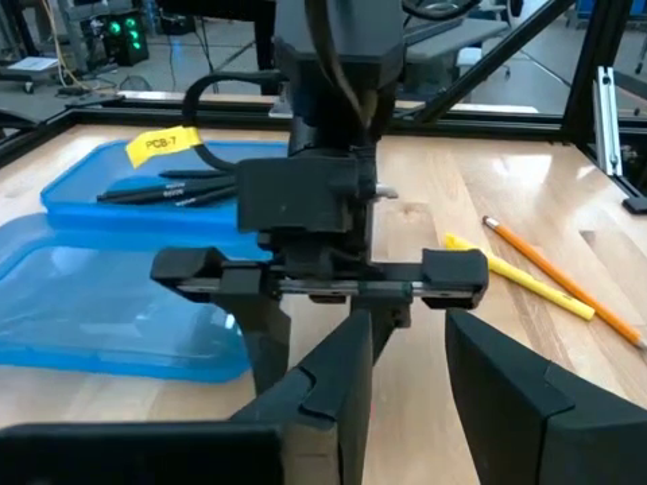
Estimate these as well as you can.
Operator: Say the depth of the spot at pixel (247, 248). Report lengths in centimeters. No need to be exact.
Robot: 37 cm.
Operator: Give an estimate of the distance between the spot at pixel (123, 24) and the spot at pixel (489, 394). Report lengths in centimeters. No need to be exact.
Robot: 466 cm.
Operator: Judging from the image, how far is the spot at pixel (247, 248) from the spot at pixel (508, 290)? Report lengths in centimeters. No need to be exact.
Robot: 21 cm.
